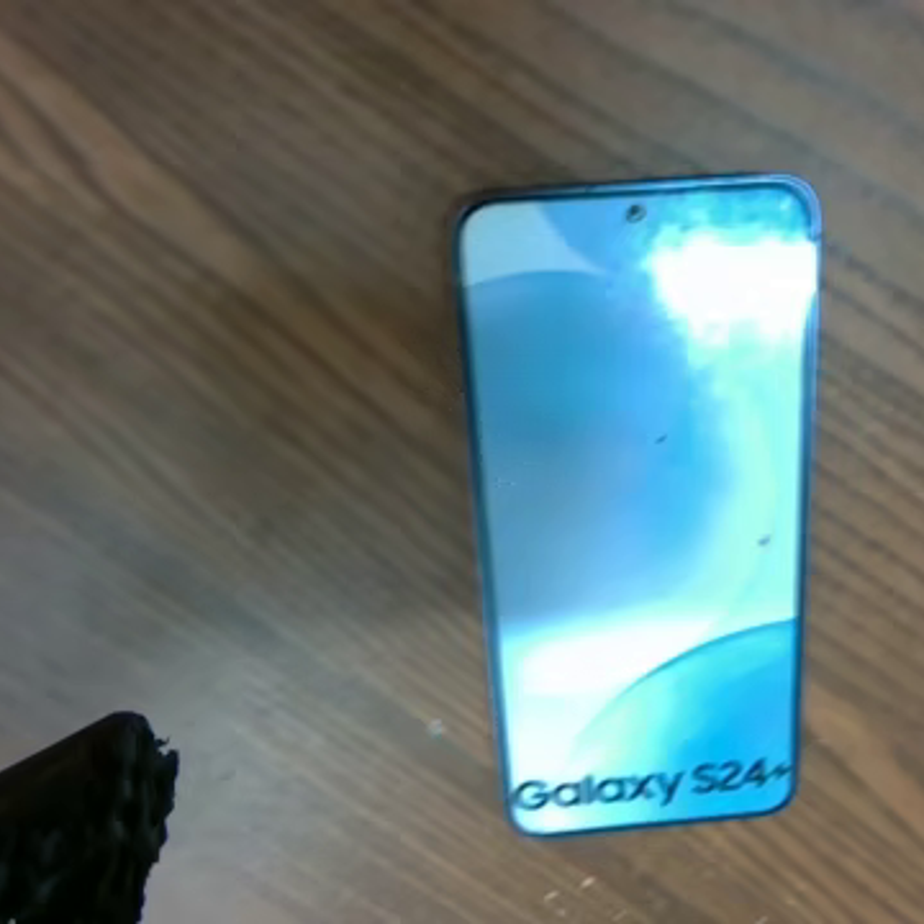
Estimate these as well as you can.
**Question:** I'm about to grab the phone. How wide is it, in metres? Number only.
**Answer:** 0.075

**Question:** Find the depth of the phone. I need it in metres. Number only.
**Answer:** 0.174

